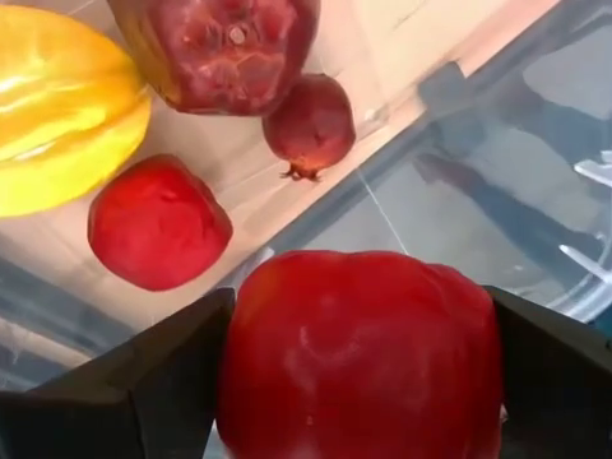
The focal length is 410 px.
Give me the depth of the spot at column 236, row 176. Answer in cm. ~25.0 centimeters.
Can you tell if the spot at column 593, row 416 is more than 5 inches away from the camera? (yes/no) No.
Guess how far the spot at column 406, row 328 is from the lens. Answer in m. ~0.078 meters.
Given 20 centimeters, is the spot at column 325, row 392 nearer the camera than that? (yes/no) Yes.
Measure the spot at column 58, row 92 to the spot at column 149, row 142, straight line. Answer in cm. ~6.8 centimeters.
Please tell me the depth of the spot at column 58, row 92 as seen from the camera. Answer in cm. ~16.0 centimeters.
